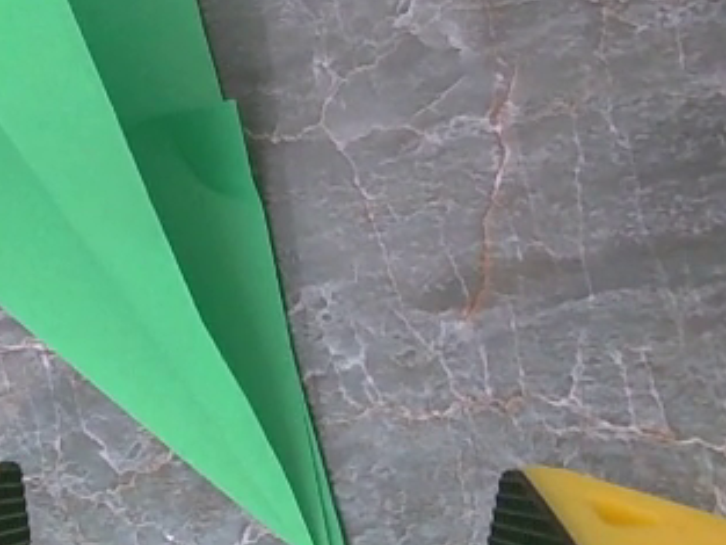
Now find how far point (131, 107) is from point (648, 54).
A: 0.05 meters
B: 0.10 meters
B: 0.10 meters
Now find how far point (149, 184) is from point (121, 388).
A: 0.07 meters
B: 0.04 meters
B: 0.04 meters
Now find how far point (423, 541) is from point (678, 342).
A: 0.08 meters
B: 0.06 meters
B: 0.06 meters
Ranking point (121, 388) and point (634, 355) by distance from the camera, which comes out farther?
A: point (121, 388)
B: point (634, 355)
A: point (121, 388)
